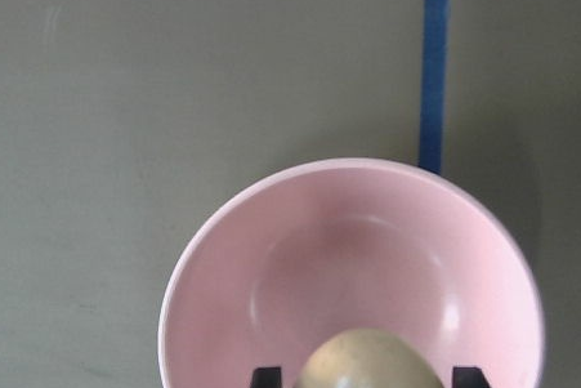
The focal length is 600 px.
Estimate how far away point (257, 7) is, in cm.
23.0
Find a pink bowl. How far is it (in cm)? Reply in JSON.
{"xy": [335, 245], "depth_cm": 23.4}
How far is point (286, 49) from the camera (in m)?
0.232
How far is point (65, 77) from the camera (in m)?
0.235
